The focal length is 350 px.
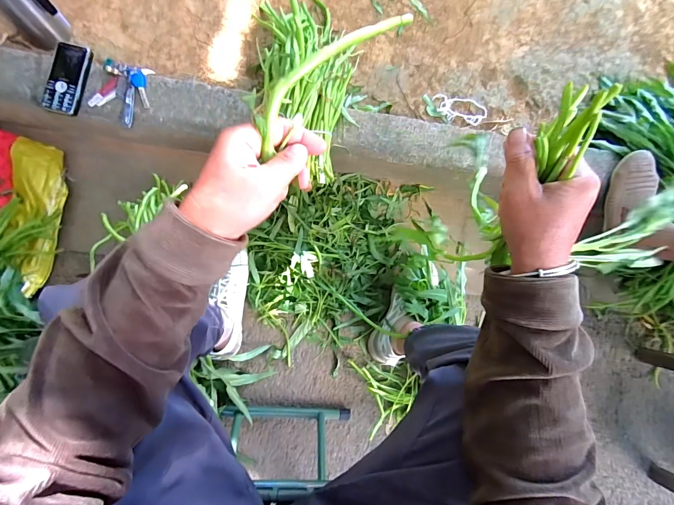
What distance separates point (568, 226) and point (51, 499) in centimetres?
39.8

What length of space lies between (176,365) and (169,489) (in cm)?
15.2

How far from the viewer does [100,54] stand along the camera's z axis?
71.0cm

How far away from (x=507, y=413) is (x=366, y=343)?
523 millimetres

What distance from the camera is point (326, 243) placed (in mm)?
765

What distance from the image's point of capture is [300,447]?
760 mm

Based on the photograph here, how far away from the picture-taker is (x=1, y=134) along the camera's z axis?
0.710 metres

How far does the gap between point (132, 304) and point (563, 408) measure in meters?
0.325

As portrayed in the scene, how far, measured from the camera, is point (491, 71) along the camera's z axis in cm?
81.2

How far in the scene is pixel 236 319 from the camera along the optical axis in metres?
0.695

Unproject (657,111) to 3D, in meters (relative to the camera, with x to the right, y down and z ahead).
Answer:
(0.703, -0.309, 0.760)

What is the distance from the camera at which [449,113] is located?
0.783m

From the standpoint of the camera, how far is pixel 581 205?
0.854ft

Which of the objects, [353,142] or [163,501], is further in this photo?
[353,142]

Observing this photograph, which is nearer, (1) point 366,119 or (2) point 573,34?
(1) point 366,119

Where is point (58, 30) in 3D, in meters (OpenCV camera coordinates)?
(-0.538, -0.430, 0.671)

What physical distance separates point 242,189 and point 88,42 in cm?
76.1

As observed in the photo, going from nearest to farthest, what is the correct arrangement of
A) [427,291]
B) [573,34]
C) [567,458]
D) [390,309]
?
[567,458], [427,291], [390,309], [573,34]

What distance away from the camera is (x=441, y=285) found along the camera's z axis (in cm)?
70.1

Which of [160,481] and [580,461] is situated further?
[160,481]

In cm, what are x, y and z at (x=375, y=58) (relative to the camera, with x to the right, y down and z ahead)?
(8.6, -43.8, 78.4)

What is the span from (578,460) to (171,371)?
321 millimetres

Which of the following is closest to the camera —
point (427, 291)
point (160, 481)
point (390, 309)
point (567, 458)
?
point (567, 458)
